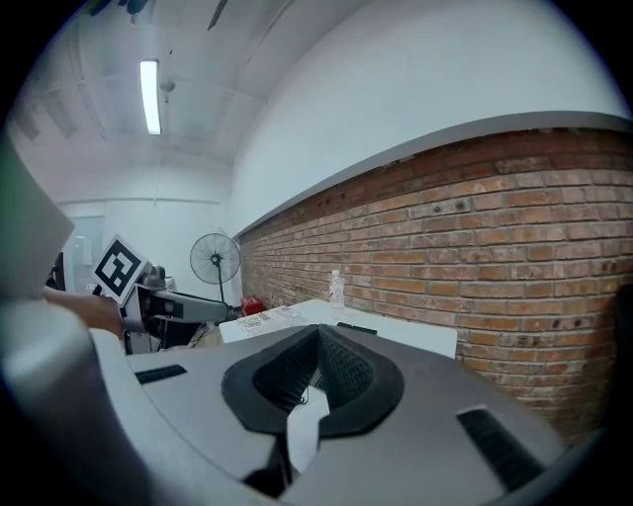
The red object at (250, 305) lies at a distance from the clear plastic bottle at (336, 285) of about 130 cm.
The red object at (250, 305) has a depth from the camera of 155 cm.
